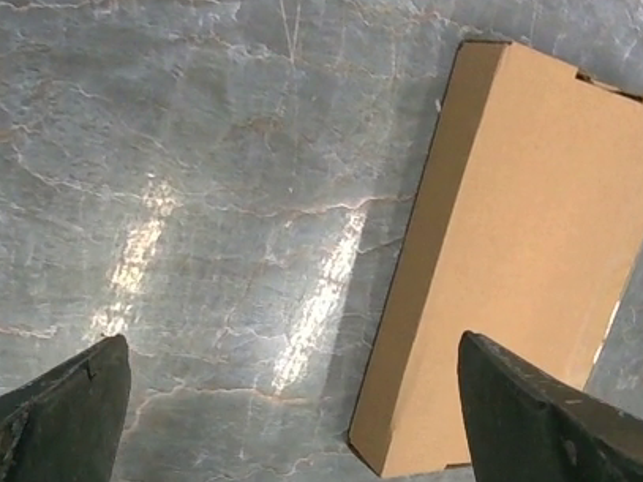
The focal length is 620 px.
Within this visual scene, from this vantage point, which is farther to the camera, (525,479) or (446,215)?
(446,215)

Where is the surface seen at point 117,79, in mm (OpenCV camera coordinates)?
(-69, -54, 208)

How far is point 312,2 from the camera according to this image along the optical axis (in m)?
0.235

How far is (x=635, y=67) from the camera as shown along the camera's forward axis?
1.112 ft

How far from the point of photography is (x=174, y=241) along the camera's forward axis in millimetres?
235

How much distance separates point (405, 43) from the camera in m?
0.261

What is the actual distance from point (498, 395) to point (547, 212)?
187 mm

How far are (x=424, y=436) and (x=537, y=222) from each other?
11.4cm

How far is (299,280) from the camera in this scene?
270mm

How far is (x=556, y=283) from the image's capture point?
30.6 centimetres

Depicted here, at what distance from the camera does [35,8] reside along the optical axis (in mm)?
190

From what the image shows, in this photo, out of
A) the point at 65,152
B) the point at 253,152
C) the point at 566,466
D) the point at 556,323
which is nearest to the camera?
the point at 566,466

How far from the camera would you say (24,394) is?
0.328 feet

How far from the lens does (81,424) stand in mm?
110

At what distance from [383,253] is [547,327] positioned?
0.096m

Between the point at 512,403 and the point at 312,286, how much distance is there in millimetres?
167

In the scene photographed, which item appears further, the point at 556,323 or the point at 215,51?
the point at 556,323

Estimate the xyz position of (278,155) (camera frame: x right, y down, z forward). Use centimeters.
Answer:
(-1.7, -3.4, 24.7)

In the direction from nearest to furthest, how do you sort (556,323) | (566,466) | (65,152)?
(566,466) < (65,152) < (556,323)

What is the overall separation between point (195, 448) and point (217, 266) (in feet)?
0.279

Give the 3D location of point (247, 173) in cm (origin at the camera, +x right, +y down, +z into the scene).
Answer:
(-2.9, -2.6, 24.2)

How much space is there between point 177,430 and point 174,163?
0.115 m

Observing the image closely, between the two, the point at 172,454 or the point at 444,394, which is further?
the point at 444,394
